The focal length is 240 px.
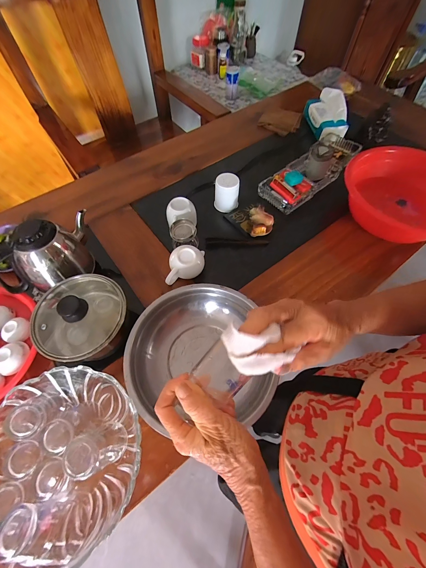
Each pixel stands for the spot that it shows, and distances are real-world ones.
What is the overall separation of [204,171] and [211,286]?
452 mm

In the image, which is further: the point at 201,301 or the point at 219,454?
the point at 201,301

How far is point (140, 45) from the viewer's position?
3.969ft

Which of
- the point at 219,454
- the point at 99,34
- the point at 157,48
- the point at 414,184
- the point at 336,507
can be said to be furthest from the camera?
the point at 157,48

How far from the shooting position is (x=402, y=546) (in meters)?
0.189

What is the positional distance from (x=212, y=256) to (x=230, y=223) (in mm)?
111

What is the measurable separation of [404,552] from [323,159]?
74.9 centimetres

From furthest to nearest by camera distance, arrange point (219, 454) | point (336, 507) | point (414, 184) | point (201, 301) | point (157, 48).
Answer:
point (157, 48) → point (414, 184) → point (201, 301) → point (336, 507) → point (219, 454)

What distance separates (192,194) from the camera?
0.748 meters

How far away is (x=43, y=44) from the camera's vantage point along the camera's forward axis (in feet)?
3.505

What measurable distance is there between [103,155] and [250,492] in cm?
146.4

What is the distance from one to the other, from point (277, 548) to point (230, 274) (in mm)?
479

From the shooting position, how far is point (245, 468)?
8.75 inches

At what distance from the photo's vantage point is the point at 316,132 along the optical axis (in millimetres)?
812

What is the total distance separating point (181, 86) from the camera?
1121mm

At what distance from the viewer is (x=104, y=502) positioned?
349 millimetres

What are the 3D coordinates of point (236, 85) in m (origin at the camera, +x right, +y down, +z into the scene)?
(0.113, -0.959, 1.179)

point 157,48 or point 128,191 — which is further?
point 157,48

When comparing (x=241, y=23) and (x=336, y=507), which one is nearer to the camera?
(x=336, y=507)

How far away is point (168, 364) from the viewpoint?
47.5 cm

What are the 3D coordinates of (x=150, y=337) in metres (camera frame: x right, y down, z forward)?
(-0.116, 0.100, 0.455)

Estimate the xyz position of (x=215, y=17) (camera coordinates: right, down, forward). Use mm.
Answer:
(16, -1424, 1307)

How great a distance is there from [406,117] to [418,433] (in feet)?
3.439
